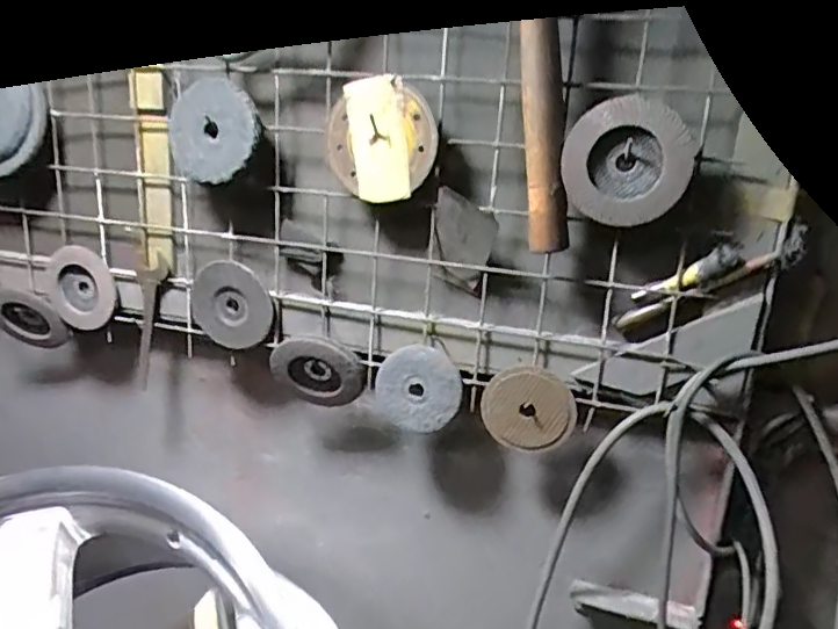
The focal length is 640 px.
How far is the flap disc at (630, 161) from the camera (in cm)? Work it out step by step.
Edges: (560, 161), (696, 161)
Physical size ≈ 11.0 cm
Size in the image = 696 - 560 = 136 px
Distance = focal length * physical size / size in the image = 640 * 11.0 / 136 = 51.8 cm
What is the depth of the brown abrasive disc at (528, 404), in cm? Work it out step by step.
Edges: (480, 408), (576, 408)
Physical size ≈ 9.3 cm
Size in the image = 576 - 480 = 96 px
Distance = focal length * physical size / size in the image = 640 * 9.3 / 96 = 62.0 cm
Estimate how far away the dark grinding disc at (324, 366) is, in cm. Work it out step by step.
Edges: (273, 348), (362, 392)
Physical size ≈ 10.4 cm
Size in the image = sqrt((362 - 273)^2 + (392 - 348)^2) = 99 px
Distance = focal length * physical size / size in the image = 640 * 10.4 / 99 = 67.2 cm
